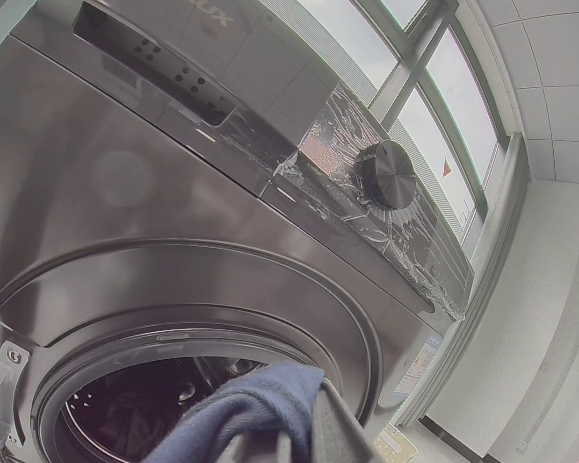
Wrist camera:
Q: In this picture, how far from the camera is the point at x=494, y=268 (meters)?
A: 1.717 m from the camera.
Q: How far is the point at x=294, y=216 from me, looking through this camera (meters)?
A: Roughly 0.171 m from the viewpoint.
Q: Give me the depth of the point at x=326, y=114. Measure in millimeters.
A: Close to 168 mm.
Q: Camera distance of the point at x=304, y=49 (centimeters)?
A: Depth: 15.8 cm.
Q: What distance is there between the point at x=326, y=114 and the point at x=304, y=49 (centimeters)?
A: That's roughly 5.4 cm.
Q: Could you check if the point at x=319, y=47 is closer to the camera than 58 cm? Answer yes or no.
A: No.
